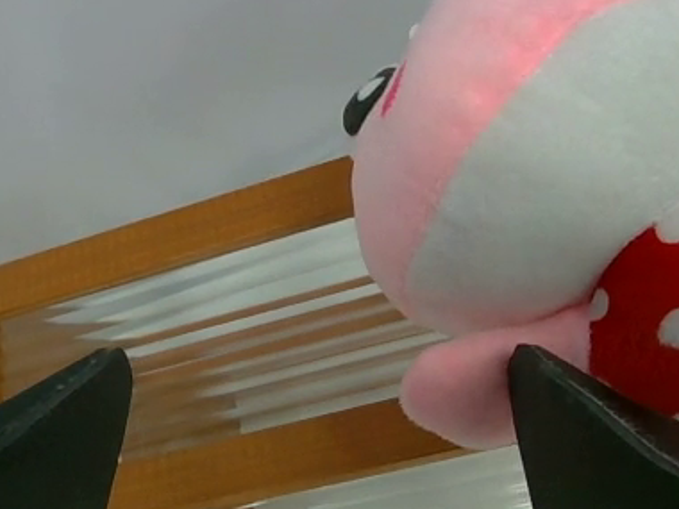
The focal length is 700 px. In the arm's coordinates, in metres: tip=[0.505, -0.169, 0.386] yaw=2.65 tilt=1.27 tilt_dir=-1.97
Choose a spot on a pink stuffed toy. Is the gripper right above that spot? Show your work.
Pink stuffed toy: at (592, 181)
Spot straight below the gripper: (384, 422)
Gap right in the image ≈ 0.059 m
Gap up in the image ≈ 0.028 m
Image right, in the arm's axes = (cos(yaw), sin(yaw)) = (cos(2.65), sin(2.65)) = (-0.882, 0.472)
Image up, in the arm's axes = (-sin(yaw), cos(yaw)) = (-0.472, -0.882)
Move = gap right × image right + gap up × image up = 0.059 × (-0.882, 0.472) + 0.028 × (-0.472, -0.882) = (-0.065, 0.003) m
Goal = tip + move = (0.505, -0.169) + (-0.065, 0.003) = (0.440, -0.166) m
Length of the move = √((-0.065)² + 0.003²) = 0.065 m
Lined up (within 0.02 m)? 0.065 ≥ 0.02, so no
